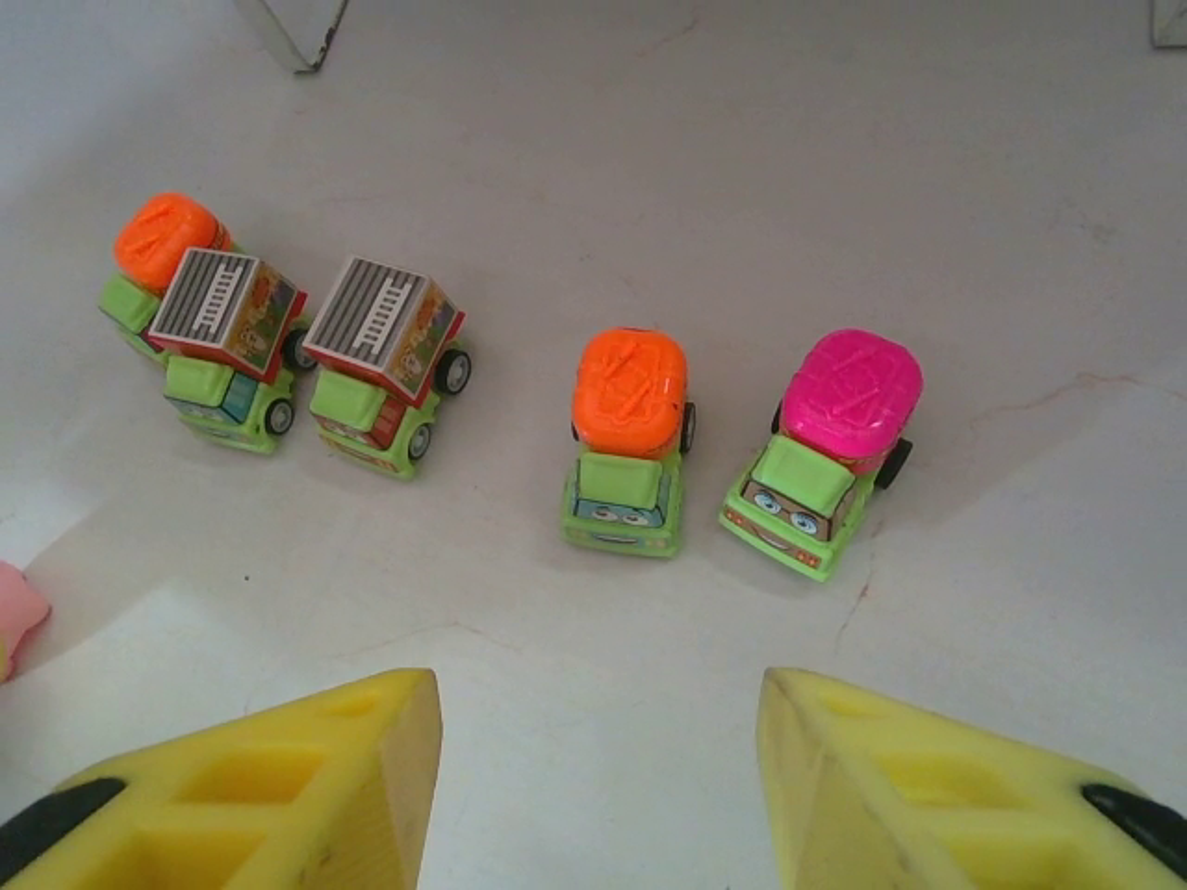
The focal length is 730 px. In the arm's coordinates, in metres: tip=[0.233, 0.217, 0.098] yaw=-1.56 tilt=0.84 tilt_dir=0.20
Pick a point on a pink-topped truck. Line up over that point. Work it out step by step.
Pink-topped truck: pixel (839, 445)
Going straight down, the gripper lands at: (672, 708)
Error right in the image ~ 0.041 m
Error up in the image ~ 0.052 m
Image right, in the arm's axes = (cos(yaw), sin(yaw)) = (cos(-1.56), sin(-1.56)) = (0.011, -1.000)
Image up, in the arm's axes = (-sin(yaw), cos(yaw)) = (1.000, 0.011)
Move = error right * image right + error up * image up = 0.041 * (0.011, -1.000) + 0.052 * (1.000, 0.011) = (0.052, -0.040) m
Target = tip + move = (0.233, 0.217) + (0.052, -0.040) = (0.285, 0.177) m
Length of the move = sqrt(0.052**2 + (-0.040)**2) = 0.066 m
Lined up already (within 0.02 m)? 0.066 >= 0.02, so no
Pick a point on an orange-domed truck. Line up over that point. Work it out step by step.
Orange-domed truck: pixel (633, 408)
Going straight down, the gripper lands at: (672, 708)
Error right in the image ~ -0.002 m
Error up in the image ~ 0.062 m
Image right, in the arm's axes = (cos(yaw), sin(yaw)) = (cos(-1.56), sin(-1.56)) = (0.011, -1.000)
Image up, in the arm's axes = (-sin(yaw), cos(yaw)) = (1.000, 0.011)
Move = error right * image right + error up * image up = -0.002 * (0.011, -1.000) + 0.062 * (1.000, 0.011) = (0.062, 0.003) m
Target = tip + move = (0.233, 0.217) + (0.062, 0.003) = (0.295, 0.220) m
Length of the move = sqrt(0.062**2 + 0.003**2) = 0.062 m
Lined up already (within 0.02 m)? 0.062 >= 0.02, so no
